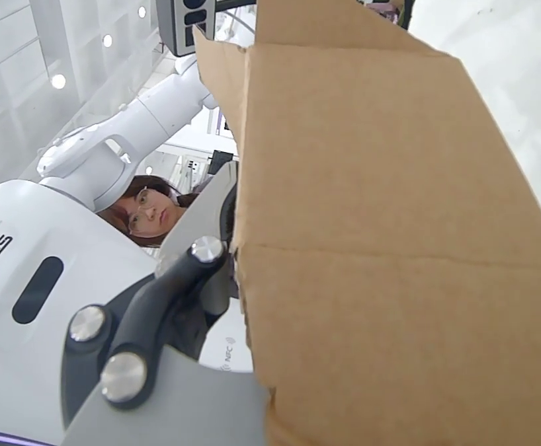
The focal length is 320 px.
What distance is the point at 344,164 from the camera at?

82mm

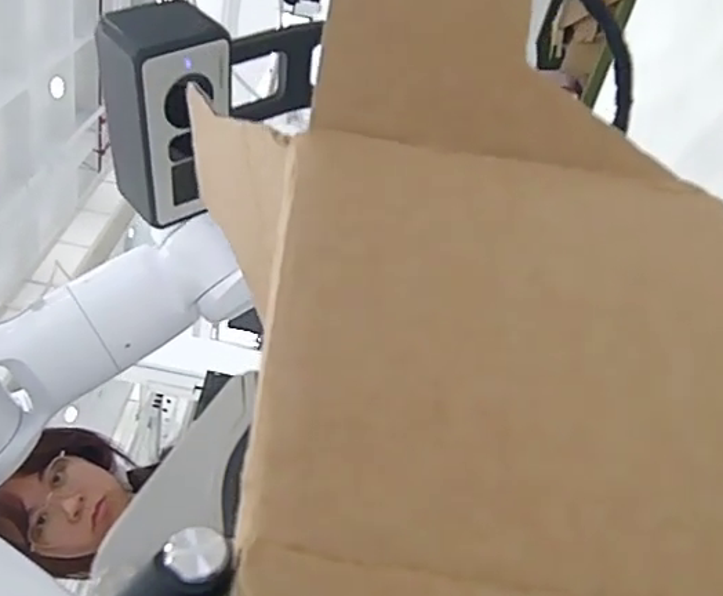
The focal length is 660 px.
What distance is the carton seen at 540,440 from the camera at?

77mm

